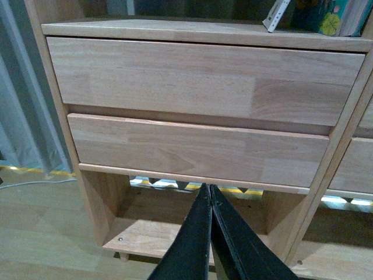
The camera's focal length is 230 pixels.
- Estimate the distance that separates the wooden floor near (x=41, y=233) and the point at (x=213, y=63). Answer in inches.
- roughly 37.5 inches
- Next: the wooden floor near (x=41, y=233) or the point at (x=246, y=39), which is closer to the camera?
- the point at (x=246, y=39)
- Tell me if the point at (x=213, y=63) is beyond 9.2 inches from the camera. (Y/N)
- Y
- For this image, determine the depth of the point at (x=152, y=133). Answer in inches.
- roughly 19.4 inches
- the point at (x=358, y=62) or the point at (x=14, y=83) nearer to camera
- the point at (x=358, y=62)
